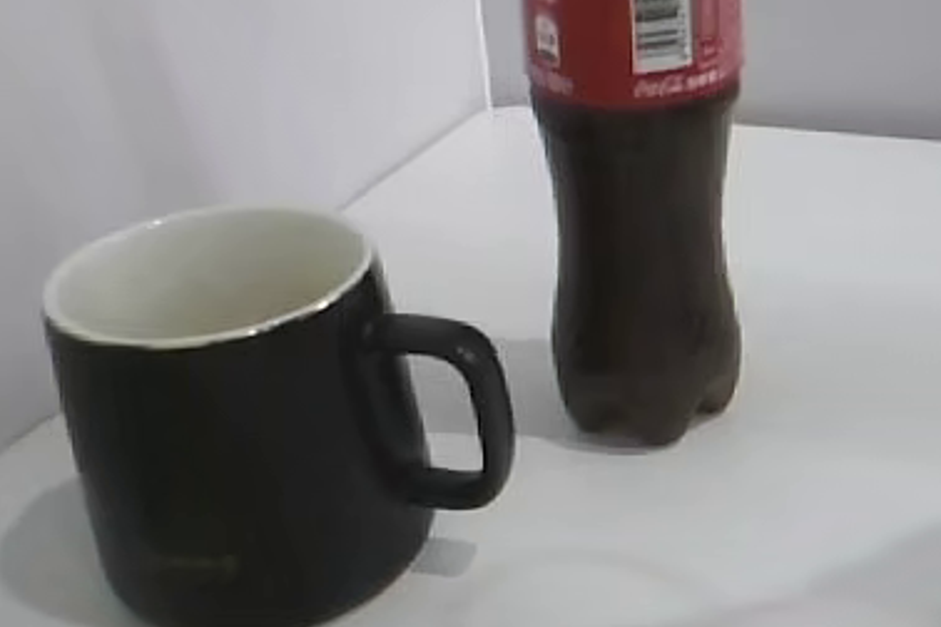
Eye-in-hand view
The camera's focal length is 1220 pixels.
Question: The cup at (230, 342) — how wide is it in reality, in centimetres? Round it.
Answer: My estimate is 11 centimetres.

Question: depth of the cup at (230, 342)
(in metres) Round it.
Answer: 0.28 metres, roughly.

